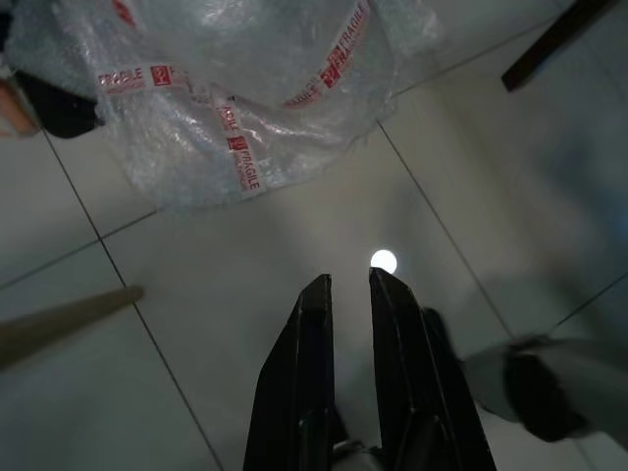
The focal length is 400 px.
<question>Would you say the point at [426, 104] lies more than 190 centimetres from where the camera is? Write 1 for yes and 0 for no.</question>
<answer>0</answer>
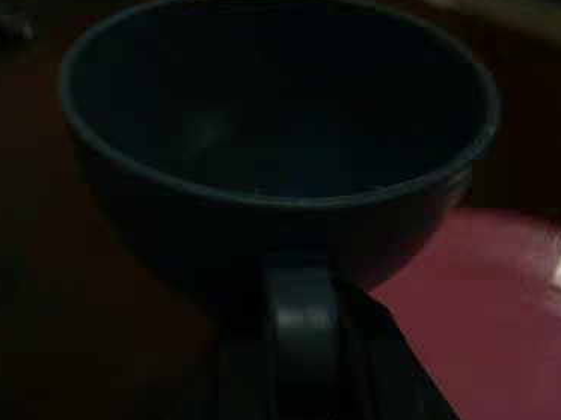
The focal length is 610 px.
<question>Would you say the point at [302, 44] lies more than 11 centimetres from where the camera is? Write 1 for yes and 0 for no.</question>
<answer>1</answer>
